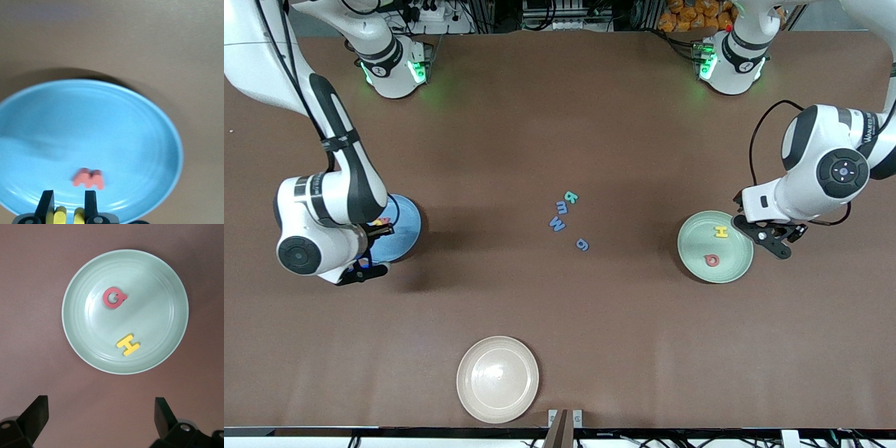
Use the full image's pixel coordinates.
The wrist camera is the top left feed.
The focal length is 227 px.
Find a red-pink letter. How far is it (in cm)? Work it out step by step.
Position in the image: (90, 178)
Endpoints: (73, 177), (103, 179)
Size in the image = √((103 − 73)² + (179 − 177)²) = 30 px
True size ≈ 3.3 cm
Distance from the camera = focal length × true size ÷ size in the image = 227 × 3.3 ÷ 30 = 25.0 cm
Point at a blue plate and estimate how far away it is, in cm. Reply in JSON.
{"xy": [71, 124], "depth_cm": 21.0}
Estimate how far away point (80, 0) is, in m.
0.16
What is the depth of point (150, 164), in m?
0.23
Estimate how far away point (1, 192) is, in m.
0.24
